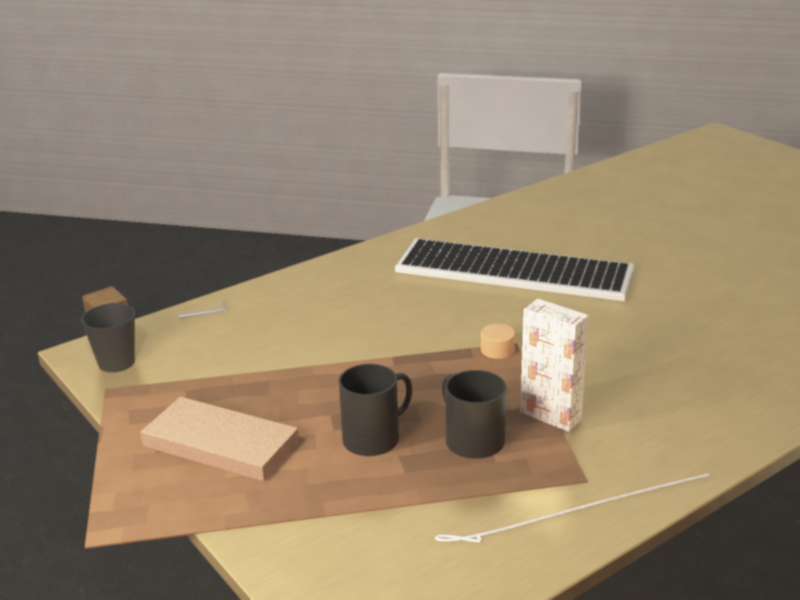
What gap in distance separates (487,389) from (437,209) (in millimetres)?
1743

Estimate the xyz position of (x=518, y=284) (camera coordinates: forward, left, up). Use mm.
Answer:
(1991, -219, 29)

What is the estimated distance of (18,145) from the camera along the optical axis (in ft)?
14.171

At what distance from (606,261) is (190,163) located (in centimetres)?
248.9

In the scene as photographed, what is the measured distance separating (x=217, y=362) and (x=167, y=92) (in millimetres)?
2488

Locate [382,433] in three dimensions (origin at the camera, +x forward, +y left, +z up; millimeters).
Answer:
(1543, 25, -191)

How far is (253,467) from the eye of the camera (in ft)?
4.946

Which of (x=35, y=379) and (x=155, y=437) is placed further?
(x=35, y=379)

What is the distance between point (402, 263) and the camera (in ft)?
6.754

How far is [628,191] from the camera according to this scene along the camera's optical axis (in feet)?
7.782

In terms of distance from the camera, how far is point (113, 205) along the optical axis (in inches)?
171.32

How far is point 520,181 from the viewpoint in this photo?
3.891 metres

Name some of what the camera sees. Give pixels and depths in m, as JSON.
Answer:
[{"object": "mug", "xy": [371, 412], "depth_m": 1.520}, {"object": "box", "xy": [221, 438], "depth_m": 1.559}]

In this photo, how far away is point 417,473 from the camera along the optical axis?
4.985ft

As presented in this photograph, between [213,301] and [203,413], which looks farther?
[213,301]

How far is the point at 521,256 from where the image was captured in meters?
2.071

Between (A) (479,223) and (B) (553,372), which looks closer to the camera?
(B) (553,372)

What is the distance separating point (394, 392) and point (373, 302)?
1.476ft
